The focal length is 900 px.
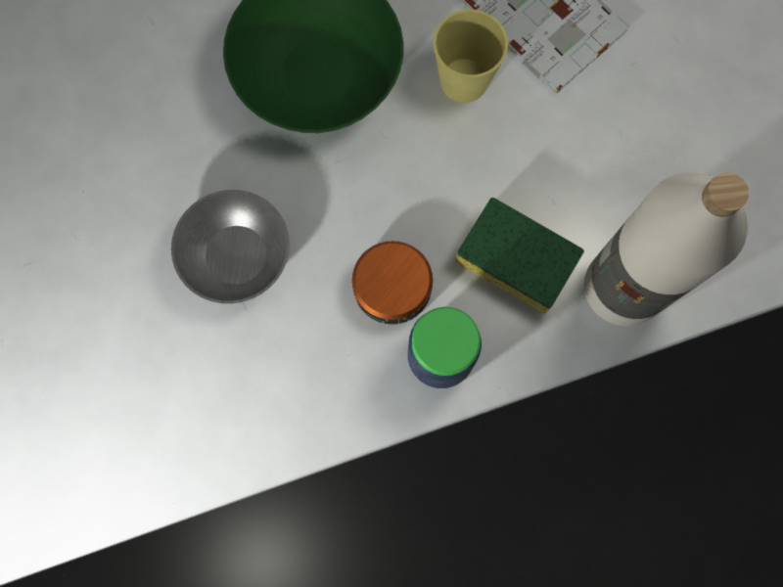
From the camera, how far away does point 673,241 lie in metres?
0.727

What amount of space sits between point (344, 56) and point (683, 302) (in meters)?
0.468

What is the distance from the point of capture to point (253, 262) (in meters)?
0.980

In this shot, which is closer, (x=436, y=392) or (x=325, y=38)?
(x=436, y=392)

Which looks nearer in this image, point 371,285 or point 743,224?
point 743,224

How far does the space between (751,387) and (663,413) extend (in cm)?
16.1

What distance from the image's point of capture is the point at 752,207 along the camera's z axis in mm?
997

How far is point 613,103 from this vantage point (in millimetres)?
1025

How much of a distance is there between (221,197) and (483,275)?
292 mm

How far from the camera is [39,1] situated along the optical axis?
105.4 cm

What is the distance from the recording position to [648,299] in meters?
0.846

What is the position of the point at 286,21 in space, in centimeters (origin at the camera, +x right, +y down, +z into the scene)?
(-12.0, -31.1, 103.1)

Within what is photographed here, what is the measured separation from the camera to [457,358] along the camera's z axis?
0.860 m

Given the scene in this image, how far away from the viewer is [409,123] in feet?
3.346

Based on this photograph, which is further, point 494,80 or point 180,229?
point 494,80

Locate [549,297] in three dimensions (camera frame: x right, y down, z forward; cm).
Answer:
(16.4, 0.5, 94.0)

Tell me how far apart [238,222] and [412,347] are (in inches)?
10.07
